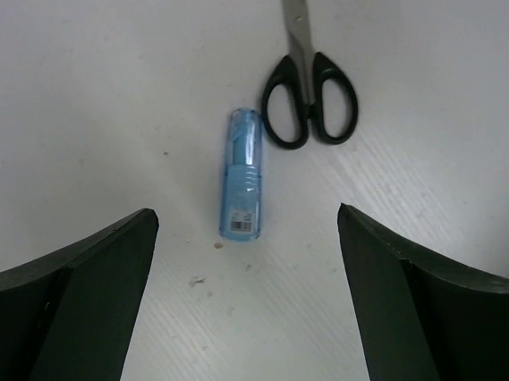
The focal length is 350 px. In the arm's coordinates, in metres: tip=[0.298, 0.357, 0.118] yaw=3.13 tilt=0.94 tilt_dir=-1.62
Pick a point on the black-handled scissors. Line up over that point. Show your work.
Black-handled scissors: pixel (309, 100)
Spot straight below the gripper: (246, 207)
Error right in the image ≈ 0.041 m
Error up in the image ≈ 0.068 m
Image right, in the arm's axes = (cos(yaw), sin(yaw)) = (cos(3.13), sin(3.13)) = (-1.000, 0.012)
Image up, in the arm's axes = (-sin(yaw), cos(yaw)) = (-0.012, -1.000)
Move = error right × image right + error up × image up = 0.041 × (-1.000, 0.012) + 0.068 × (-0.012, -1.000) = (-0.042, -0.068) m
New position = tip + move = (0.298, 0.357) + (-0.042, -0.068) = (0.256, 0.289) m
Distance to move = √((-0.042)² + (-0.068)²) = 0.080 m
Already lined up (within 0.02 m)? 0.080 ≥ 0.02, so no
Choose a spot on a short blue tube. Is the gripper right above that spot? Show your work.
Short blue tube: pixel (243, 176)
Spot straight below the gripper: (246, 207)
Error right in the image ≈ -0.001 m
Error up in the image ≈ 0.019 m
Image right, in the arm's axes = (cos(yaw), sin(yaw)) = (cos(3.13), sin(3.13)) = (-1.000, 0.012)
Image up, in the arm's axes = (-sin(yaw), cos(yaw)) = (-0.012, -1.000)
Move = error right × image right + error up × image up = -0.001 × (-1.000, 0.012) + 0.019 × (-0.012, -1.000) = (0.001, -0.019) m
New position = tip + move = (0.298, 0.357) + (0.001, -0.019) = (0.299, 0.338) m
Distance to move = √(0.001² + (-0.019)²) = 0.019 m
Lined up (within 0.02 m)? 0.019 < 0.02, so yes
